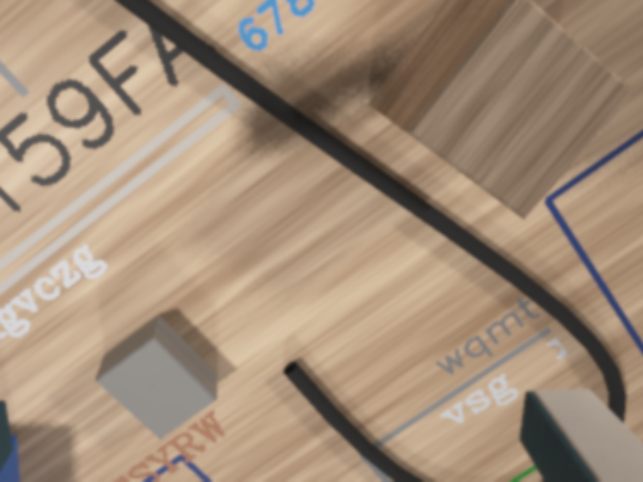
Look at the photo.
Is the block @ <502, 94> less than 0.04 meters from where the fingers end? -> No
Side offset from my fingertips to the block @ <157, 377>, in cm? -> 3.8 centimeters left
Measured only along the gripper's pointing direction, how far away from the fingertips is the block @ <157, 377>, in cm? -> 9.1 centimeters
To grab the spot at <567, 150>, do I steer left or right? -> Right
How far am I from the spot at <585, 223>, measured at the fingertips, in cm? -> 16.6 centimeters
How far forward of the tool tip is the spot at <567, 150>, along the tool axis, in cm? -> 6.7 centimeters
